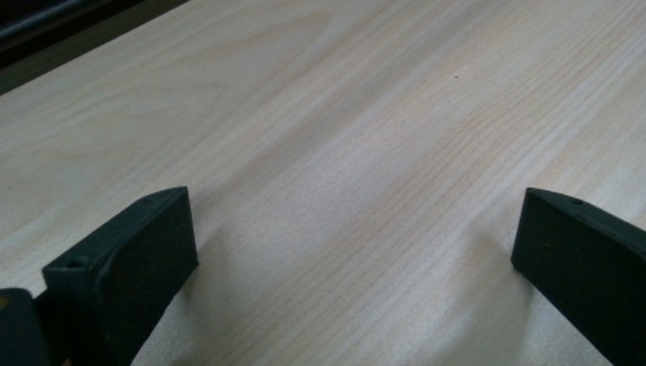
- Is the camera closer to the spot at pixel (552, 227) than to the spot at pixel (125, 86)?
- Yes
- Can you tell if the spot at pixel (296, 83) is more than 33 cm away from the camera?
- No
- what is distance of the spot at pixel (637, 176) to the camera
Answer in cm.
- Roughly 13.7 cm
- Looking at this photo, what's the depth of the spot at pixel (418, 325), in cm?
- Roughly 10.9 cm
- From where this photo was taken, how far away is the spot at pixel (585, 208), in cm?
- Roughly 7.8 cm
